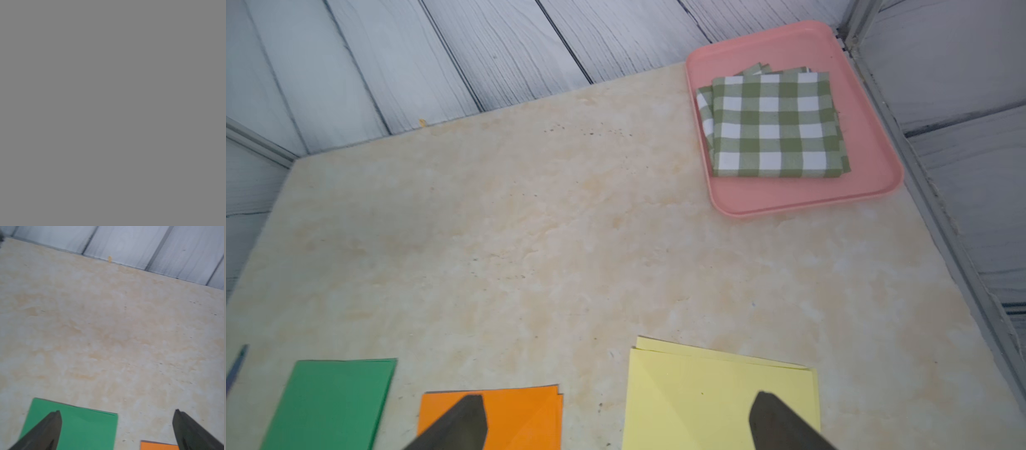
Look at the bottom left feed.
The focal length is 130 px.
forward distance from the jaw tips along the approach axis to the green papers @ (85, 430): 10 cm
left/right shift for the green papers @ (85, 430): 6 cm left
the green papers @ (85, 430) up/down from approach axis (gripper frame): 18 cm down
